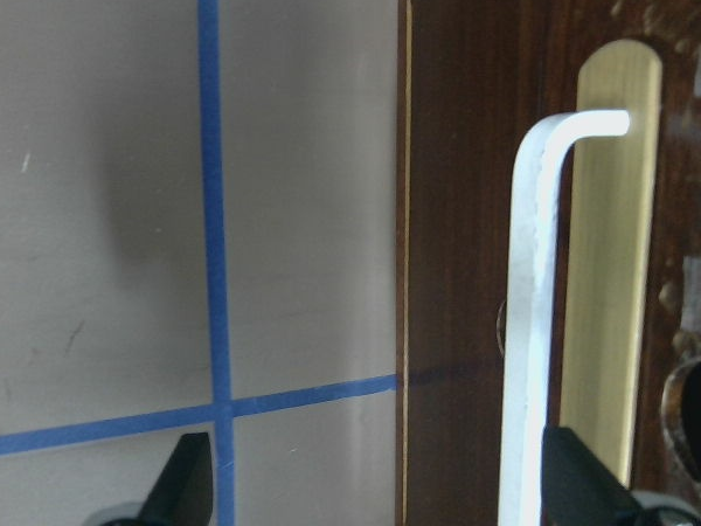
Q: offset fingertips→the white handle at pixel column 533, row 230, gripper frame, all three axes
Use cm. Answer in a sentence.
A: Seen from the gripper's frame, the fingertips reach the white handle at pixel column 533, row 230 by moving 5 cm to the right, 6 cm up and 0 cm forward.
